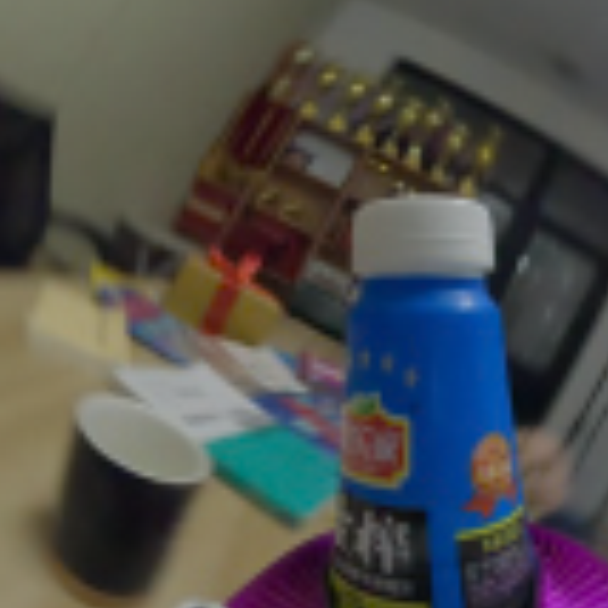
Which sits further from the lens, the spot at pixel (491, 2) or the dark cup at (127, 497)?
spot at pixel (491, 2)
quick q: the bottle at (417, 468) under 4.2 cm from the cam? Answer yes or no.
no
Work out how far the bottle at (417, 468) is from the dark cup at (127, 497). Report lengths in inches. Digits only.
7.0
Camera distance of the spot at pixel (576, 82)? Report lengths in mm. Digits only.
3019
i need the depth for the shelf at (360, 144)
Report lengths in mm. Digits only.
3372
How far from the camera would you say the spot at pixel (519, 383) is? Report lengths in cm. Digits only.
347.5
